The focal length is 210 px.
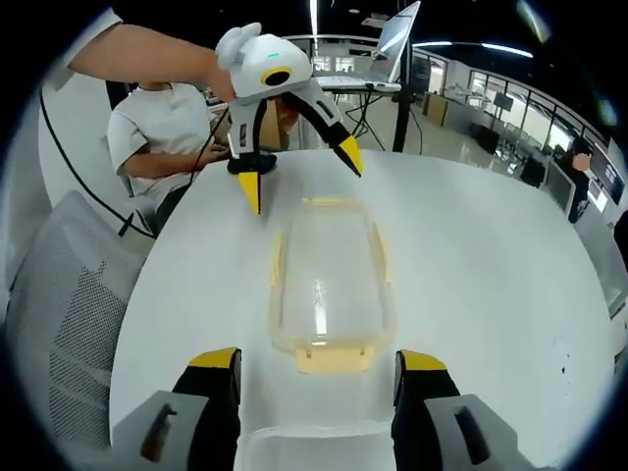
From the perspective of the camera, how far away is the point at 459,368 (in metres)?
0.13

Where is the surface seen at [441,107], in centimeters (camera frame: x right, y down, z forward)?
(255.4, -294.8, 285.2)

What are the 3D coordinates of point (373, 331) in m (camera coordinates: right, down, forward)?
(0.049, 0.067, 0.162)

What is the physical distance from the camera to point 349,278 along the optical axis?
19.8 centimetres

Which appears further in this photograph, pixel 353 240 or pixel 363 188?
pixel 363 188

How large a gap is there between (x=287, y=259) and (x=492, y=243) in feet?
0.93

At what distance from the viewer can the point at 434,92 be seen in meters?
2.98

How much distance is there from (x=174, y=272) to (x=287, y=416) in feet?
0.67

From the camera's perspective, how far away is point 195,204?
0.974ft

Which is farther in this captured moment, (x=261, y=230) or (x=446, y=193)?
(x=446, y=193)

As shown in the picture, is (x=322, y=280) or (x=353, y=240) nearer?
(x=322, y=280)

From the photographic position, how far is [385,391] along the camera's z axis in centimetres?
12.9

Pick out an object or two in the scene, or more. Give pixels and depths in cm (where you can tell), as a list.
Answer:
- stand [401,118]: 48.7 cm
- container [328,285]: 19.4 cm
- chair [60,324]

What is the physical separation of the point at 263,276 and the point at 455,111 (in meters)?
4.75

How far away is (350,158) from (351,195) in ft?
0.26

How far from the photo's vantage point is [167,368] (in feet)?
0.45

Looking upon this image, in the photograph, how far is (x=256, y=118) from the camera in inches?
7.52

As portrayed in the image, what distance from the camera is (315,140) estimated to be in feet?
5.16
